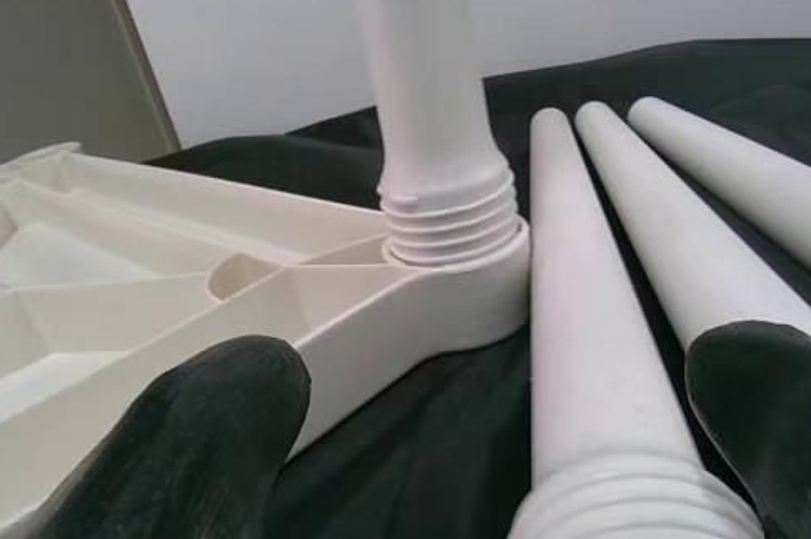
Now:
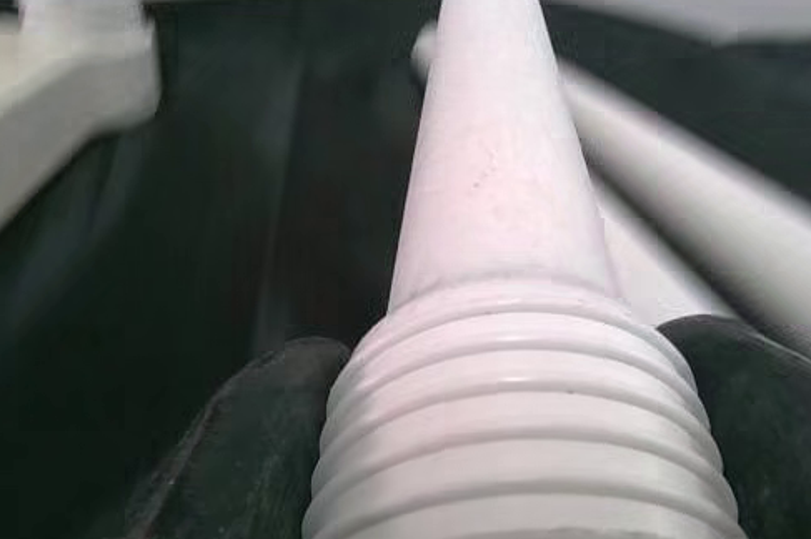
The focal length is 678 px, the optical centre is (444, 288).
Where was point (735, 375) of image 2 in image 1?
on the gripper
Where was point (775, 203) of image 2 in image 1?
out of view
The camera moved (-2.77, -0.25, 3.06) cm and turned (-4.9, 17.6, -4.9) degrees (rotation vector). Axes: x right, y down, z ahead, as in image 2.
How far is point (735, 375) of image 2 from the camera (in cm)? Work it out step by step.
Same point in image 1: it moves with the camera, so can't triangulate
Depth by eye ≈ 7.2 cm
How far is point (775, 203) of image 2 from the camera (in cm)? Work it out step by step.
Same point in image 1: out of view, so can't triangulate
Depth by eye ≈ 20.5 cm
